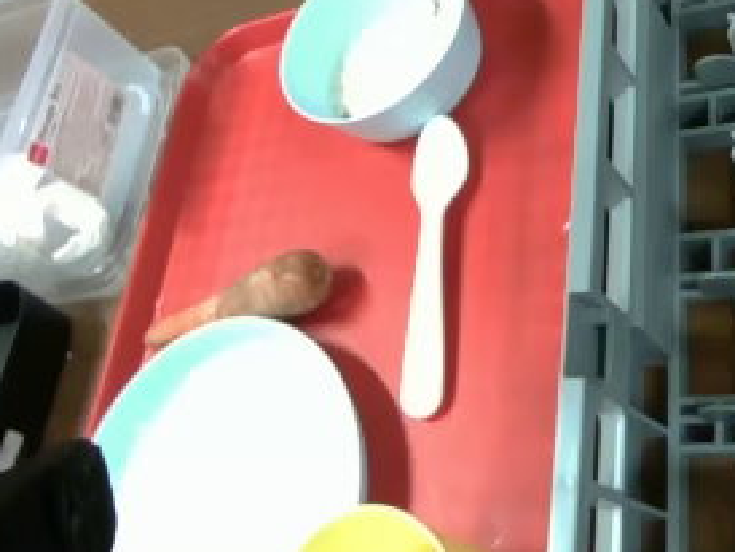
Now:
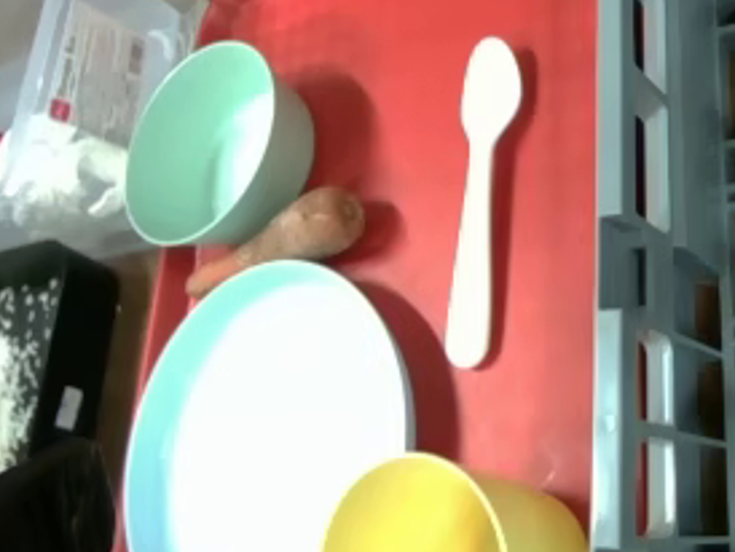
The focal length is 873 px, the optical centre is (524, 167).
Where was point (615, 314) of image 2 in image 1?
[578, 382]
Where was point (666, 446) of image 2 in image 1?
[615, 510]
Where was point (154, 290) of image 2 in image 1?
[109, 339]
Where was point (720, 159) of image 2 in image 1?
[675, 250]
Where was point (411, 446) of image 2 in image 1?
[366, 502]
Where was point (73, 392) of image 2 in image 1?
[15, 436]
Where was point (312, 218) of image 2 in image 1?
[282, 278]
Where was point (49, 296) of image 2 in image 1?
[1, 337]
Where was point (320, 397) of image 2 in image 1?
[273, 454]
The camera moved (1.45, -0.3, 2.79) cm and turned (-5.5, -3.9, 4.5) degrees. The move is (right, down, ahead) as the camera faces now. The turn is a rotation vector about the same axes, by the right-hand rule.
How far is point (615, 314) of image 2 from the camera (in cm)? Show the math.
Match in image 1: (578, 382)
Lens distortion: small
Without the rotation = (578, 382) rotated by (5.5, 3.9, -4.5) degrees = (650, 289)
Shift in x = 650 - 615 = 35 px
Pixels from centre = 650 - 524 = 126 px
Depth = (focal length · move right - pixels from centre · move ahead) / shift = (873 · 1.45 - 126 · 2.79) / 35 = (1265.85 - 351.54) / 35 = 914.31 / 35 = 26.1 cm
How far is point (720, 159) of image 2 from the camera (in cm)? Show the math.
Match in image 1: (675, 250)
Lens distortion: small
Without the rotation = (675, 250) rotated by (5.5, 3.9, -4.5) degrees = (739, 152)
Shift in x = 739 - 720 = 19 px
Pixels from centre = 739 - 524 = 215 px
Depth = (focal length · move right - pixels from centre · move ahead) / shift = (873 · 1.45 - 215 · 2.79) / 19 = (1265.85 - 599.85) / 19 = 666 / 19 = 35.1 cm
